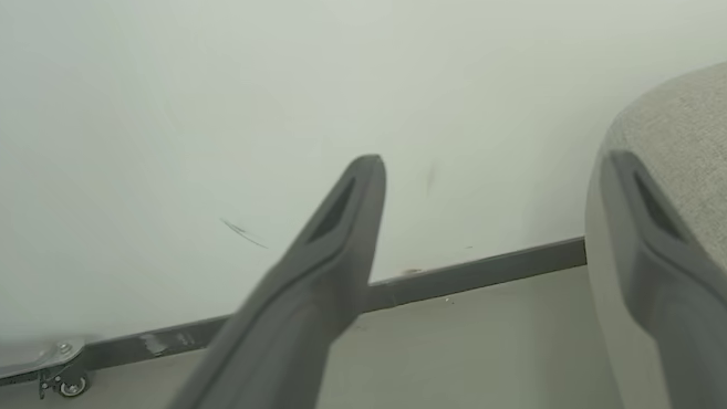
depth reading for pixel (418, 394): 66.4 cm.
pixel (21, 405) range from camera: 91.6 cm.
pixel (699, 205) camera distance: 25.6 cm.
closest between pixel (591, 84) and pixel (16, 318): Pixel (591, 84).
